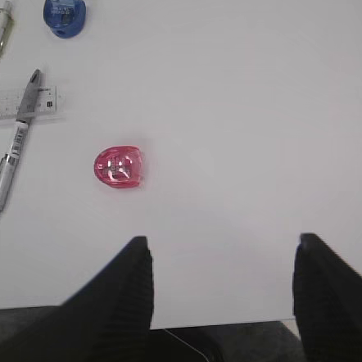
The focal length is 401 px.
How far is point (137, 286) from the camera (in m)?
0.099
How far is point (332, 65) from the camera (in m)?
0.397
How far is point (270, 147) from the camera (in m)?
0.379
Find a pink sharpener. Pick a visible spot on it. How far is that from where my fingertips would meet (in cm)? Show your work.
Where the fingertips would meet: pixel (221, 246), depth ≈ 12.1 cm
Pink sharpener: pixel (117, 168), depth ≈ 36.0 cm
Forward = object depth - fingertip depth = 36.0 - 12.1 = 23.9 cm
Right of the fingertips ≈ -9.5 cm
Down from the fingertips ≈ -2.0 cm
Distance = √(forward² + right² + down²) = √(23.9² + (-9.5)² + (-2.0)²) = 25.8 cm
